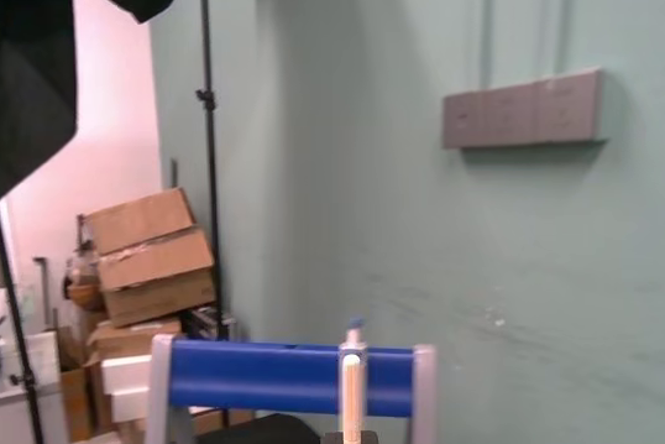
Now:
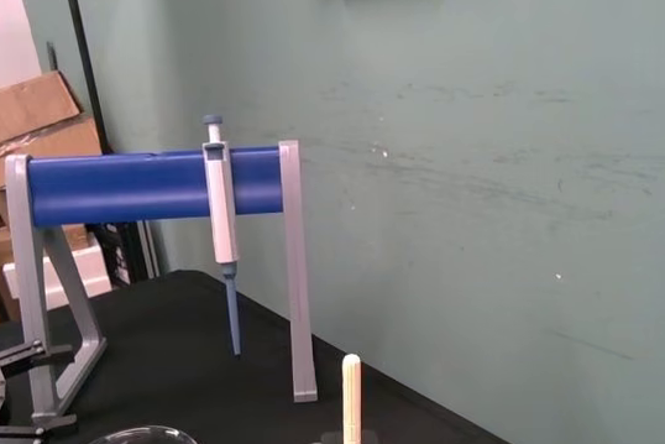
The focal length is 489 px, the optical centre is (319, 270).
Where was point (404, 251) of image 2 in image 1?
[514, 424]
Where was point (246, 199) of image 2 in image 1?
[377, 401]
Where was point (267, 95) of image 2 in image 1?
[377, 242]
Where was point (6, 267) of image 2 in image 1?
[105, 363]
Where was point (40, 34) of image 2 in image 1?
[166, 149]
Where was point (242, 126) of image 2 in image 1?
[348, 264]
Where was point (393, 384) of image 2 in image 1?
out of view
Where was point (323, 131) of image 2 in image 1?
[432, 286]
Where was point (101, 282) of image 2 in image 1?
hidden
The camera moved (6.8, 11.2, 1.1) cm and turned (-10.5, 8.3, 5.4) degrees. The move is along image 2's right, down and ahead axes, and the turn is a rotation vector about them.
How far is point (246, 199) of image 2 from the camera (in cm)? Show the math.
In image 1: (377, 401)
Lens distortion: small
Without the rotation = (377, 401) rotated by (10.5, -8.3, -5.4) degrees = (313, 305)
Parallax in y = 305 - 199 = 106 px
Pixels from centre = 305 - 270 = 35 px
Depth = (focal length * move down - pixels from centre * move ahead) / parallax = (489 * 11.2 - 35 * 1.1) / 106 = (5476.8 - 38.5) / 106 = 5438.3 / 106 = 51.3 cm
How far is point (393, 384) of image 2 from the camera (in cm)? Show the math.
In image 1: out of view, so can't triangulate
Estimated depth ≈ 56.7 cm
